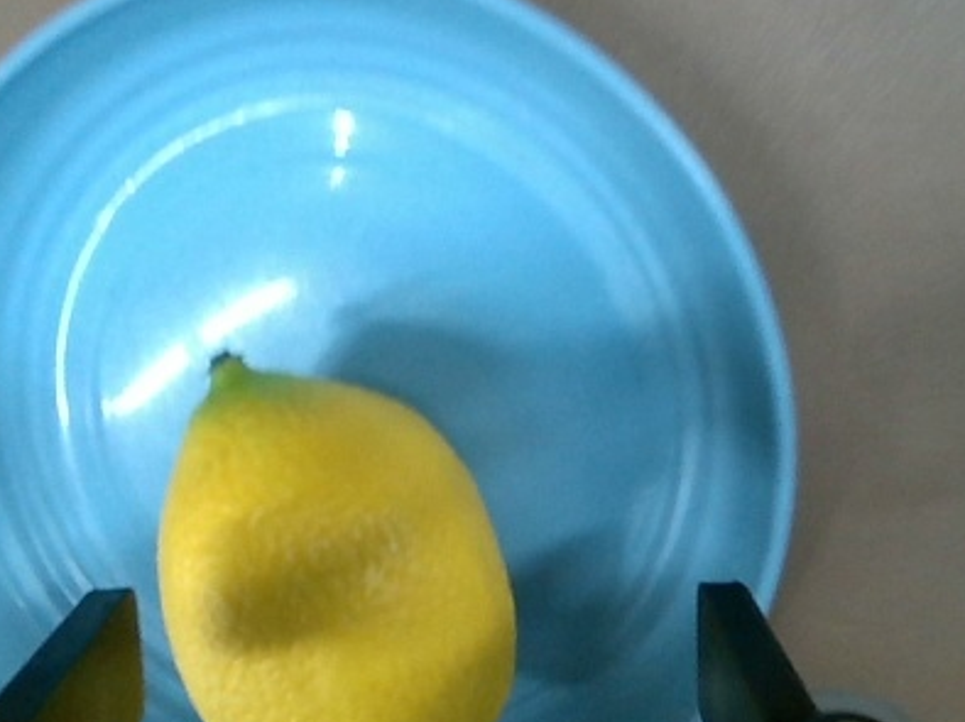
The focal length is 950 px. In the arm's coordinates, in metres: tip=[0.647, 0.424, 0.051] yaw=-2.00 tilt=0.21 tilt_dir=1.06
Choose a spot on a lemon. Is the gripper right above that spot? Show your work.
Lemon: pixel (334, 591)
Going straight down, the gripper lands at: (421, 598)
Error right in the picture ≈ -0.012 m
Error up in the picture ≈ 0.005 m
Picture right, in the arm's axes = (cos(yaw), sin(yaw)) = (cos(-2.00), sin(-2.00)) = (-0.416, -0.909)
Picture up, in the arm's axes = (-sin(yaw), cos(yaw)) = (0.909, -0.416)
Move = error right · picture right + error up · picture up = -0.012 · (-0.416, -0.909) + 0.005 · (0.909, -0.416) = (0.010, 0.009) m
Goal = tip + move = (0.647, 0.424) + (0.010, 0.009) = (0.657, 0.433) m
Length of the move = √(0.010² + 0.009²) = 0.013 m
Lined up (within 0.02 m)? 0.013 < 0.02, so yes
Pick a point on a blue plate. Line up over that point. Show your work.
Blue plate: pixel (432, 155)
Going straight down, the gripper lands at: (421, 598)
Error right in the picture ≈ -0.007 m
Error up in the picture ≈ 0.076 m
Picture right, in the arm's axes = (cos(yaw), sin(yaw)) = (cos(-2.00), sin(-2.00)) = (-0.416, -0.909)
Picture up, in the arm's axes = (-sin(yaw), cos(yaw)) = (0.909, -0.416)
Move = error right · picture right + error up · picture up = -0.007 · (-0.416, -0.909) + 0.076 · (0.909, -0.416) = (0.072, -0.025) m
Goal = tip + move = (0.647, 0.424) + (0.072, -0.025) = (0.719, 0.399) m
Length of the move = √(0.072² + (-0.025)²) = 0.076 m
Already lined up (within 0.02 m)? 0.076 ≥ 0.02, so no
